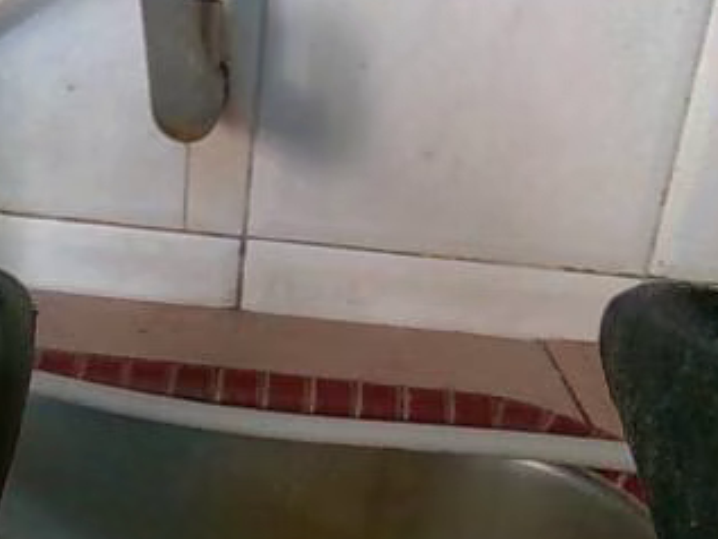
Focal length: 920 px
The spot at pixel <506, 447> closer than the spot at pixel <553, 266>? Answer: yes
How far back from the lens is the spot at pixel <100, 406>? Answer: 36.9 cm
From this vantage point, how far off is the spot at pixel <712, 349>? Answer: 8.7 cm
what depth is the spot at pixel <275, 315> at Answer: 45.7 cm
Is the spot at pixel <80, 89> less than 30 cm from the camera? Answer: no
what depth is the spot at pixel <297, 349> at Answer: 42.7 cm
Report the point-to-point distance between the spot at pixel <80, 89> and the spot at pixel <553, 266>. Answer: 24.6 cm
